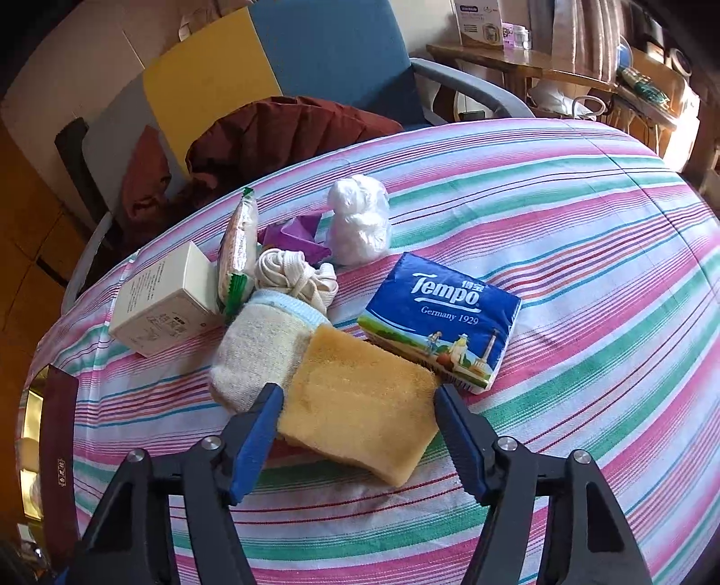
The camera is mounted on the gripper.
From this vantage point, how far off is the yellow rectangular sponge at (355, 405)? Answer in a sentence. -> The yellow rectangular sponge at (355, 405) has a depth from the camera of 11.2 centimeters.
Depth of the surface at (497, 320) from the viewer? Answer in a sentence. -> The estimated depth of the surface at (497, 320) from the camera is 12.2 centimeters.
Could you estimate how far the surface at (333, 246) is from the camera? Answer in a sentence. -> In this image, the depth of the surface at (333, 246) is roughly 18.5 centimeters.
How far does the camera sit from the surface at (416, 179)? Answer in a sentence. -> The depth of the surface at (416, 179) is 22.5 centimeters.
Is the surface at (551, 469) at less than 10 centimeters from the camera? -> yes
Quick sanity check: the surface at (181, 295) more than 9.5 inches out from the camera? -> no
